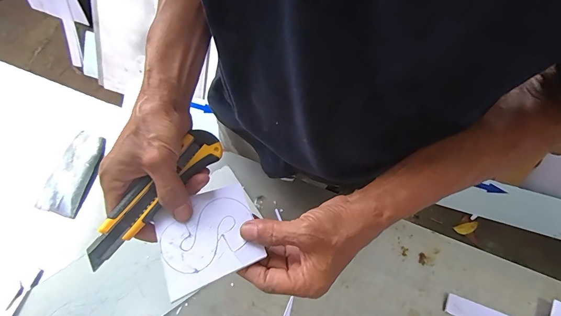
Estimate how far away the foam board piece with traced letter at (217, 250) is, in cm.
30.4
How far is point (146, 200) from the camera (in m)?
0.300
